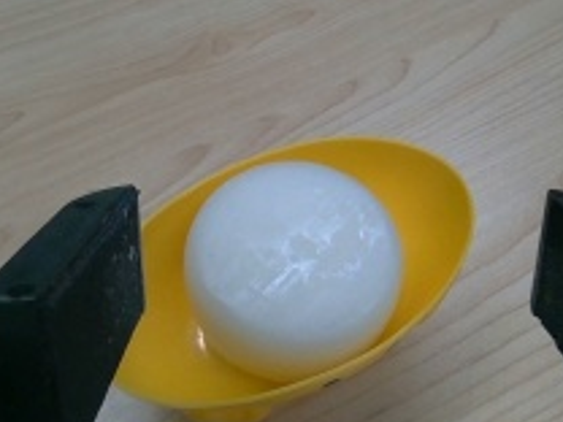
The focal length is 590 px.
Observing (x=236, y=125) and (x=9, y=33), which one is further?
(x=9, y=33)

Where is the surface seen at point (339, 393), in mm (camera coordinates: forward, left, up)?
(210, -21, -65)

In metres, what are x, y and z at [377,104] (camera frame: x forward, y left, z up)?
(0.287, -0.047, 0.053)

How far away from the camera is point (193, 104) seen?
283mm

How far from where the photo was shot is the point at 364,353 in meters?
0.169

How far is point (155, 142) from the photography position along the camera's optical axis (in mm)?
269

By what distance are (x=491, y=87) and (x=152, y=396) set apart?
22.7cm

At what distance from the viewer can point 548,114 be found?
0.286 metres

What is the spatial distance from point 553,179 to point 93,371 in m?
0.240

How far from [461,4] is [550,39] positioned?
0.053 metres

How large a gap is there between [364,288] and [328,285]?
0.033 ft

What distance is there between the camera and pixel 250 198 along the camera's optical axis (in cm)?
17.7

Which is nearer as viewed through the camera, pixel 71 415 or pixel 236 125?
pixel 71 415

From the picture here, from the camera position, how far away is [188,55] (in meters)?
0.301

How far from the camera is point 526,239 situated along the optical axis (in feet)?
0.810

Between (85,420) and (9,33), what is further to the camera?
(9,33)

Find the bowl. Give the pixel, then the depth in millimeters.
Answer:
(426, 204), 201 millimeters

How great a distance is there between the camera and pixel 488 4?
33.1 cm
